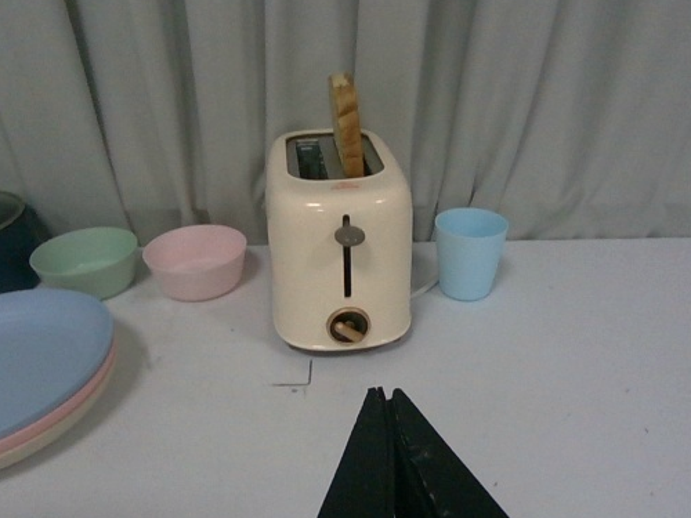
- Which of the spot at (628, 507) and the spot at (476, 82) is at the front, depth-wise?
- the spot at (628, 507)
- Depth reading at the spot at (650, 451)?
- ~42.6 cm
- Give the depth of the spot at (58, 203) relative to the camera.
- ~66.8 cm
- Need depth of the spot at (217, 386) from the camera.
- ~47.9 cm
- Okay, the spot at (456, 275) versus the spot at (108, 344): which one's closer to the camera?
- the spot at (108, 344)
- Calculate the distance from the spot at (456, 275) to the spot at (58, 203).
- ~48.9 cm
